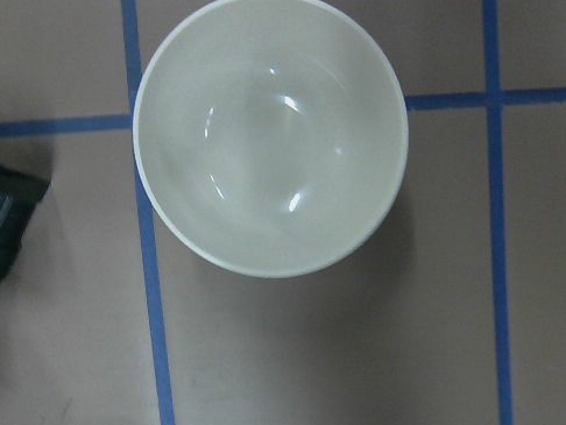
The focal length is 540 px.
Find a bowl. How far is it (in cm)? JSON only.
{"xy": [271, 114], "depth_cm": 35.6}
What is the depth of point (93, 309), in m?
0.38
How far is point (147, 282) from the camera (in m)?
0.37
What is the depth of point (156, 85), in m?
0.30
